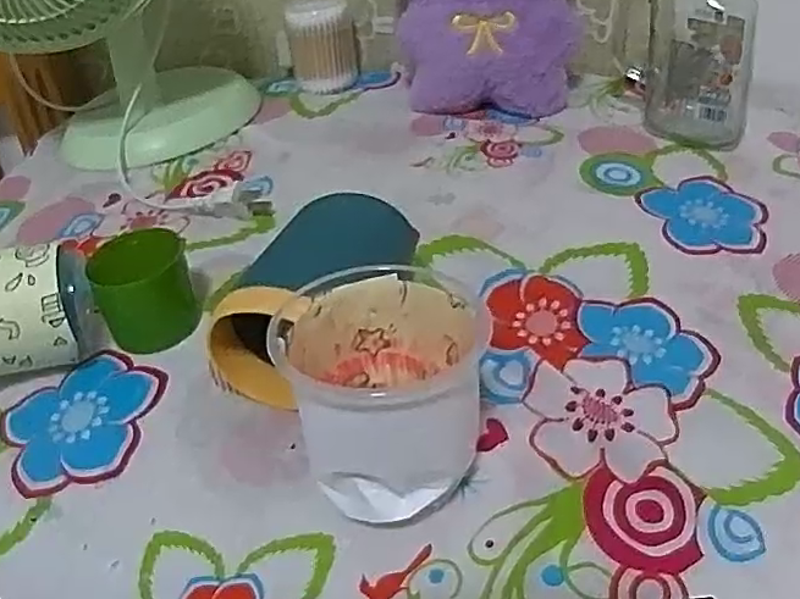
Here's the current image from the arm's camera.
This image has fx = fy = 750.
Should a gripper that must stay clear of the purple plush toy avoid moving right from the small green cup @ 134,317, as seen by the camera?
yes
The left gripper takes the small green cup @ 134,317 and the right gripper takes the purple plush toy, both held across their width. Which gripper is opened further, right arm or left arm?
right arm
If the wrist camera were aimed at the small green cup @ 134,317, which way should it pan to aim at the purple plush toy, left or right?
right
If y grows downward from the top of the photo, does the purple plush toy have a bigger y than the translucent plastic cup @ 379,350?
no
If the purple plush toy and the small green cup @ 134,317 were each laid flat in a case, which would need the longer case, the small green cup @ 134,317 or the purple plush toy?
the purple plush toy
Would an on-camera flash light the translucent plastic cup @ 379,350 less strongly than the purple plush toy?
no
